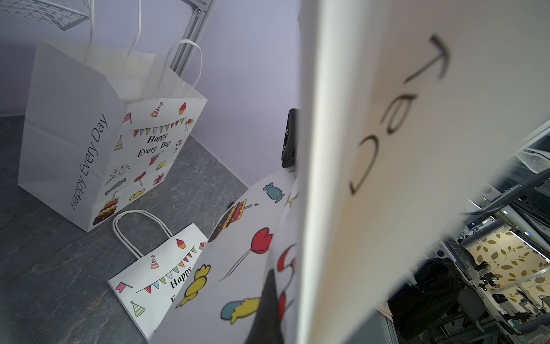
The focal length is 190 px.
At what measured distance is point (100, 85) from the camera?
0.27m

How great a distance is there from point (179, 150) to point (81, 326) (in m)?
0.34

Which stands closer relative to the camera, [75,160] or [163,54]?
[75,160]

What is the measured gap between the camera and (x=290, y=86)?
2.206ft

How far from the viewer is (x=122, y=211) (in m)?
0.43

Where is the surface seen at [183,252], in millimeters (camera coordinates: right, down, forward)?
(-220, 181, 452)

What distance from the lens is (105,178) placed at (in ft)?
1.03

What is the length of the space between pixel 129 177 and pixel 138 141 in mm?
88

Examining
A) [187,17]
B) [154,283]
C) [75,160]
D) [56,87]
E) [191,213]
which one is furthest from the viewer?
[187,17]

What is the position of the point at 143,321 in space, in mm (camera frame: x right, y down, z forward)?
(-231, 246, 333)

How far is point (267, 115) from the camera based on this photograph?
715mm

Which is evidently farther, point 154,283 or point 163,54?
point 163,54

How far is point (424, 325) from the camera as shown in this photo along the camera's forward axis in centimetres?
155.7

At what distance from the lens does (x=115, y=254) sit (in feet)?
1.22

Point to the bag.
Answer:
(401, 119)

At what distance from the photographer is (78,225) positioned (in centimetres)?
36.1

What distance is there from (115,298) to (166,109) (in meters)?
0.32

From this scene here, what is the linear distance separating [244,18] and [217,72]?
0.626 feet
